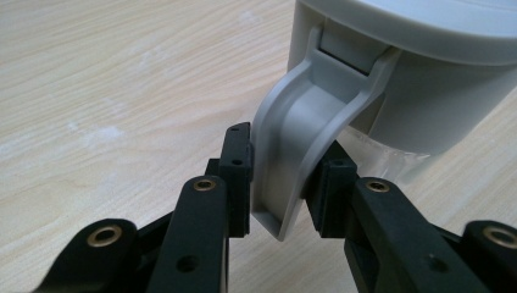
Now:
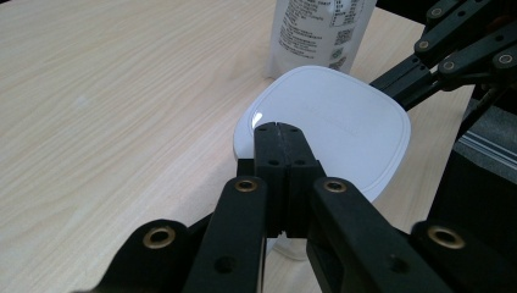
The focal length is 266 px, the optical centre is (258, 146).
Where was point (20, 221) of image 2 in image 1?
[189, 112]
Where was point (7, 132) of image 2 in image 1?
[179, 32]
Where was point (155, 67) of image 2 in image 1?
out of view
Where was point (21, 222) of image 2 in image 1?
[190, 113]
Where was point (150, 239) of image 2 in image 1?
on the gripper
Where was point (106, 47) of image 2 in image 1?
out of view
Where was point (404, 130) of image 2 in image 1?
moved
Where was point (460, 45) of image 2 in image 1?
out of view
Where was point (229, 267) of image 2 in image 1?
on the gripper
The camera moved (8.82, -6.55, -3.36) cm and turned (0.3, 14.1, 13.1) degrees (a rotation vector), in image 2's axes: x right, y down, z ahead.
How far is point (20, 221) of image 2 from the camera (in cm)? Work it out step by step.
Match in image 1: (189, 112)
Lens distortion: small
Corrected for the turn = (189, 112) rotated by (-0.3, -14.1, -13.1) degrees = (107, 136)
Parallax in x = 107 − 20 = 87 px
Pixels from centre = 107 − 258 = -151 px
Depth = (focal length × move right − pixels from centre × move ahead) / parallax = (266 × 8.82 − (-151) × (-3.36)) / 87 = (2346.12 − 507.36) / 87 = 1838.76 / 87 = 21.1 cm
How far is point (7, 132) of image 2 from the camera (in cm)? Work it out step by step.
Match in image 1: (179, 32)
Lens distortion: small
Corrected for the turn = (179, 32) rotated by (-0.3, -14.1, -13.1) degrees = (73, 51)
Parallax in y = 51 − 132 = -81 px
Pixels from centre = 51 − 146 = -95 px
Depth = (focal length × move down − pixels from centre × move ahead) / parallax = (266 × (-6.55) − (-95) × (-3.36)) / (-81) = (-1742.3 − 319.2) / (-81) = -2061.5 / (-81) = 25.5 cm
